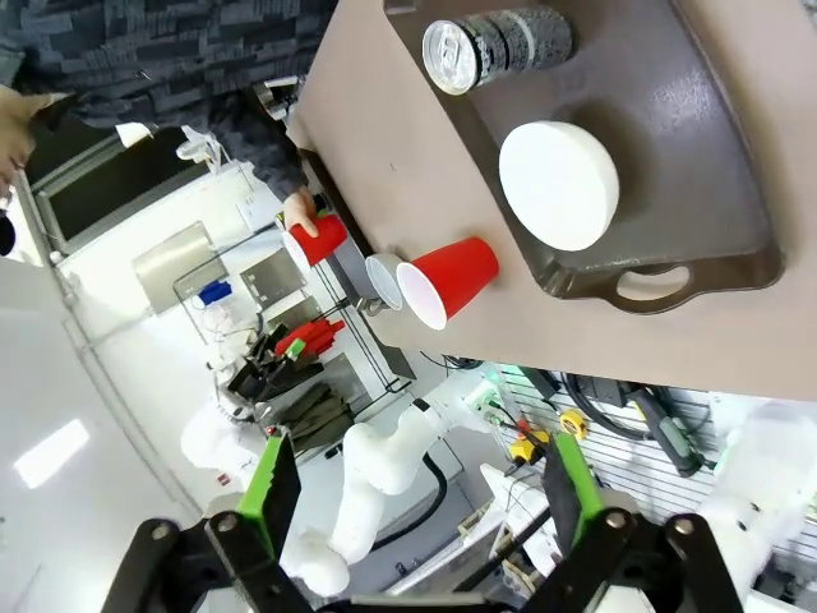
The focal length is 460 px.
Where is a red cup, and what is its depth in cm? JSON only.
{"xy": [443, 280], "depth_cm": 55.0}
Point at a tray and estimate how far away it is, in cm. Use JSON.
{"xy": [640, 83], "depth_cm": 28.3}
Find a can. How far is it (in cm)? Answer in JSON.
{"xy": [475, 50], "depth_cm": 25.6}
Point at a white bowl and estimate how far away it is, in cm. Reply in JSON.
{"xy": [557, 171], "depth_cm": 34.1}
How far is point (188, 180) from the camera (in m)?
3.458
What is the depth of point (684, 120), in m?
0.271
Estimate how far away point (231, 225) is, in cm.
361.9
